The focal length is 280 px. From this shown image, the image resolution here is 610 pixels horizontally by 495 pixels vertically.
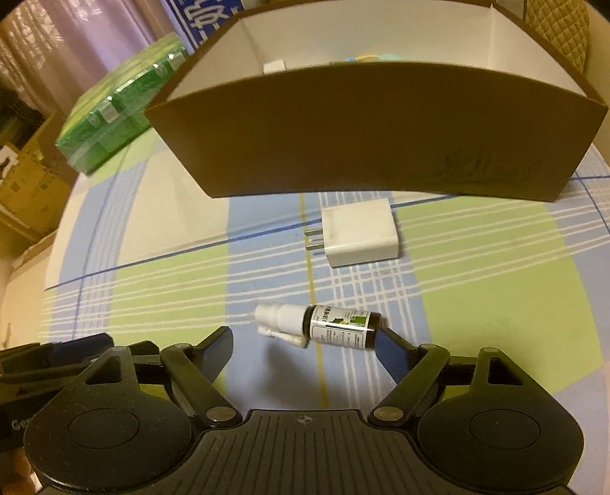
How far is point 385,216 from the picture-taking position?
191 mm

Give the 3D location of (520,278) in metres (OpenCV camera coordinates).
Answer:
(0.162, 0.012, 0.169)

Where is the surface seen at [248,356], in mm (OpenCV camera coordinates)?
(-41, 68, 197)

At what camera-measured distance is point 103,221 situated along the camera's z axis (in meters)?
0.314

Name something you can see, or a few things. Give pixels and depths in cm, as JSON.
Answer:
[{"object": "checked tablecloth", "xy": [477, 297], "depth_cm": 17.4}, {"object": "spray bottle", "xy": [320, 324], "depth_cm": 17.1}, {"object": "white charger plug", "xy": [358, 232], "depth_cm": 19.0}, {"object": "brown cardboard box", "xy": [362, 141], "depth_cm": 18.0}]

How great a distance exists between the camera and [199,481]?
1.42 inches

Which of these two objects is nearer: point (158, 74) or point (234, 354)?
point (234, 354)

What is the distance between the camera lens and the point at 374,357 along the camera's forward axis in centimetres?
17.7

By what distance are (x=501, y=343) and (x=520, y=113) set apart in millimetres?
152

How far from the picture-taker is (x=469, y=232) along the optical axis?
19.6 centimetres

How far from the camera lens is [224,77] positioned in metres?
0.265

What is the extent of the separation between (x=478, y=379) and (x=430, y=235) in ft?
0.514

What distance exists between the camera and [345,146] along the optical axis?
0.188 meters

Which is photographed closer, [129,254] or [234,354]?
[234,354]

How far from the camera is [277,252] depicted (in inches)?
9.00

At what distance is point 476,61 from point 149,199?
1.554 feet

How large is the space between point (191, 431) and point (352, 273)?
0.557ft

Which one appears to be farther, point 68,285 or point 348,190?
point 68,285
